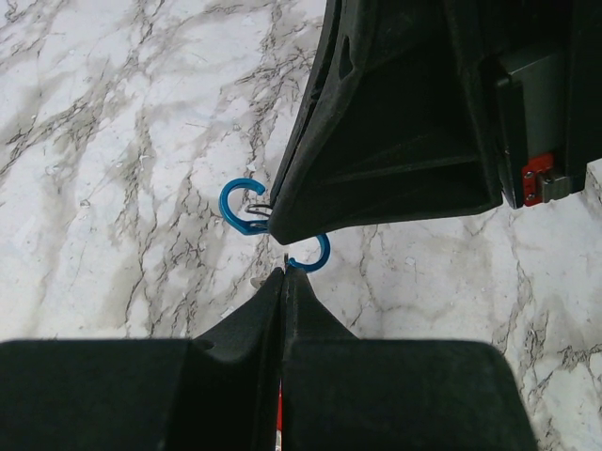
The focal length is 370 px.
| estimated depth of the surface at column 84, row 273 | 26.4 centimetres |
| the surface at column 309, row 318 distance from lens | 9.1 centimetres |
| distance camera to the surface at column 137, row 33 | 36.3 centimetres |
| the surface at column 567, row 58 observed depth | 6.9 centimetres |
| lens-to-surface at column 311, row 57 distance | 36.4 centimetres |
